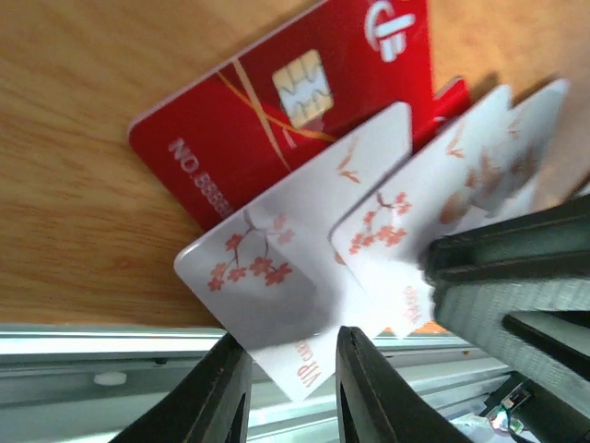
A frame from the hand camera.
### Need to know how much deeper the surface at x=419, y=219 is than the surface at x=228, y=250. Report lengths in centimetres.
About 2.5 centimeters.

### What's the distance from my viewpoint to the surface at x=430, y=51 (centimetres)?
About 6.8 centimeters.

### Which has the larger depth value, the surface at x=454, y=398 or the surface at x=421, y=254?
The surface at x=454, y=398.

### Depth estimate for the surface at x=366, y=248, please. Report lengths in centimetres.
About 9.2 centimeters.

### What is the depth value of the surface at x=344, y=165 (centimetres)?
About 7.2 centimeters.

